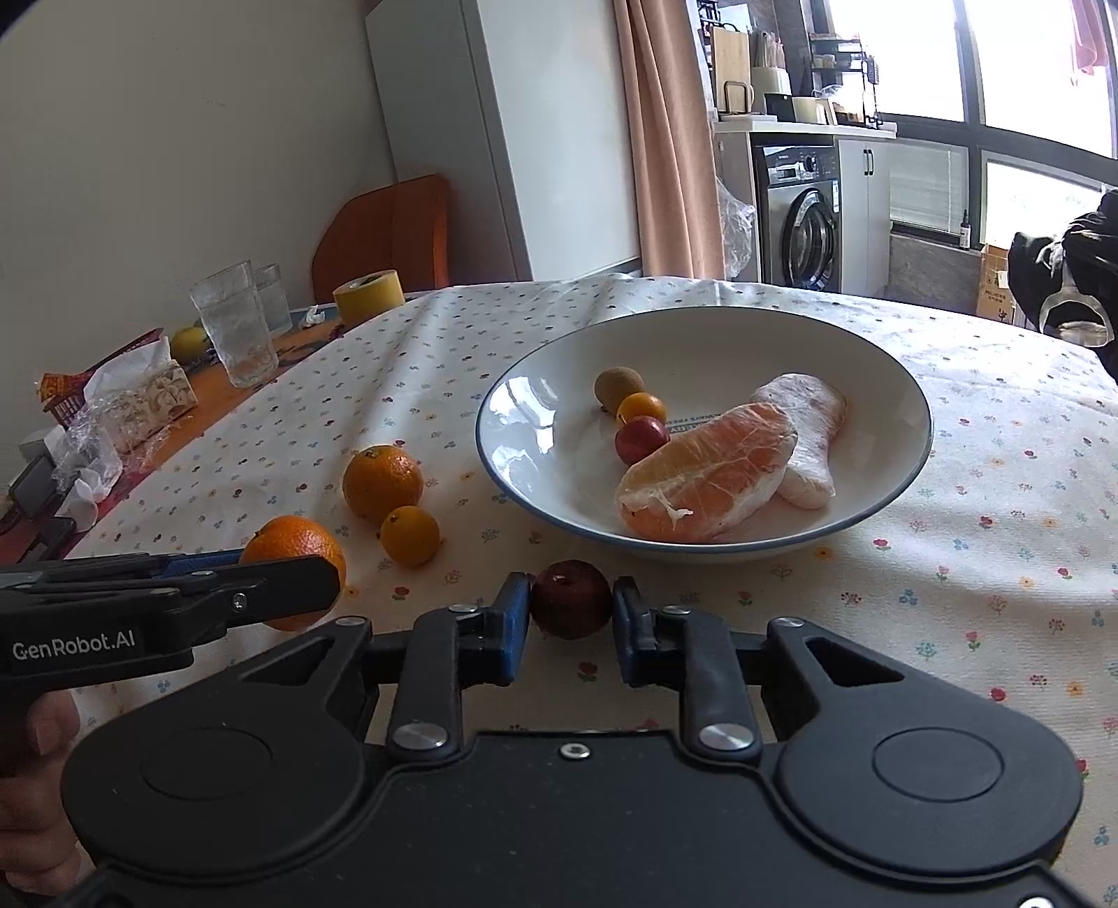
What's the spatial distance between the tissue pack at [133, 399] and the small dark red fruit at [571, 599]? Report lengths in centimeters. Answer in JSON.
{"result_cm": 55.1}
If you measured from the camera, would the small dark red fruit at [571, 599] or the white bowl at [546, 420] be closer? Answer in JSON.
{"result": "small dark red fruit"}
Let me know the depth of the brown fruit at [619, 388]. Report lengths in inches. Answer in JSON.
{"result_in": 10.5}
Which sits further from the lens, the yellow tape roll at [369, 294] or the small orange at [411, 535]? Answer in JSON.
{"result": "yellow tape roll"}
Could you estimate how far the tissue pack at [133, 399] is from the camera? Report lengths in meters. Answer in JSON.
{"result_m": 0.400}
